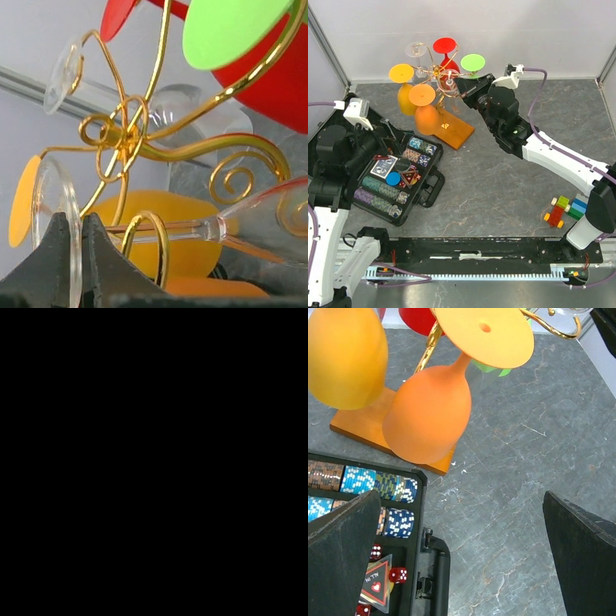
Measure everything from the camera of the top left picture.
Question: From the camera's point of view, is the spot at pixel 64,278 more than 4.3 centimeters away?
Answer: yes

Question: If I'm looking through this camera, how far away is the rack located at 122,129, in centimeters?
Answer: About 24.0 centimeters from the camera.

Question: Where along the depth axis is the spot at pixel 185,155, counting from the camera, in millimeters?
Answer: It's about 261 millimeters away.

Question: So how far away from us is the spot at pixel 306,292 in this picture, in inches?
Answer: The camera is 18.7 inches from the spot at pixel 306,292.

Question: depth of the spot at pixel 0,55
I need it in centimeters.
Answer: Maybe 68.9 centimeters.

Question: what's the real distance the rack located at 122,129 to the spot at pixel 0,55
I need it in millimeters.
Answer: It's about 543 millimeters.

